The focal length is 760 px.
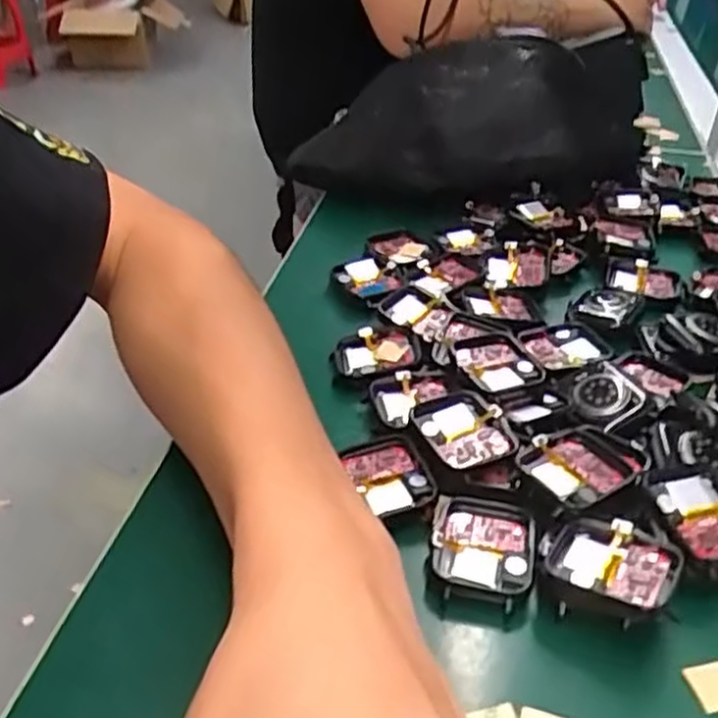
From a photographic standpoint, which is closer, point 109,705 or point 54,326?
point 109,705

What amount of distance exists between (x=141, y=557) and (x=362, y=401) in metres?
0.12

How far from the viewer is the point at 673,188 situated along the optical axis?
1.793 ft

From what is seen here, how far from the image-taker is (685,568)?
0.885 ft

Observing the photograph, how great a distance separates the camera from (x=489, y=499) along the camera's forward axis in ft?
1.00

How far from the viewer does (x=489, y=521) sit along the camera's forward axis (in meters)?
0.30

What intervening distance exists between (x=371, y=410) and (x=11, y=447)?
50.08 inches

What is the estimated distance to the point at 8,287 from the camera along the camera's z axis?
13.78 inches

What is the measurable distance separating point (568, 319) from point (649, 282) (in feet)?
0.24

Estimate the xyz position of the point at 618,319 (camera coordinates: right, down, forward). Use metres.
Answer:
(0.140, -0.021, 0.411)

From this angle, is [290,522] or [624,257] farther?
[624,257]

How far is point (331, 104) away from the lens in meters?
1.08

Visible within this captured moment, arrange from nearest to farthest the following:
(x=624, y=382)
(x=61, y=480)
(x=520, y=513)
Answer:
(x=520, y=513), (x=624, y=382), (x=61, y=480)

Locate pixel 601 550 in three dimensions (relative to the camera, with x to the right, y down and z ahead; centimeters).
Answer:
(8.8, 7.0, 27.6)

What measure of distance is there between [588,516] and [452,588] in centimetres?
6.0

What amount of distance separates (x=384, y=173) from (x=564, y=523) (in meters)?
0.32

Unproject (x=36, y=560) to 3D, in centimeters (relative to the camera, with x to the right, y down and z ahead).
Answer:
(-51.6, 32.3, 121.8)

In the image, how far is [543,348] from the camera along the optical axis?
396 mm

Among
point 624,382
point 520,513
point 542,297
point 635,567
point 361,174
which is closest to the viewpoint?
point 635,567

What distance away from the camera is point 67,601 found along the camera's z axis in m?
1.16

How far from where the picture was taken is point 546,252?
460mm

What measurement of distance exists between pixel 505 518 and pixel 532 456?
0.104 feet

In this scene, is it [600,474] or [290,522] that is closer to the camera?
[290,522]
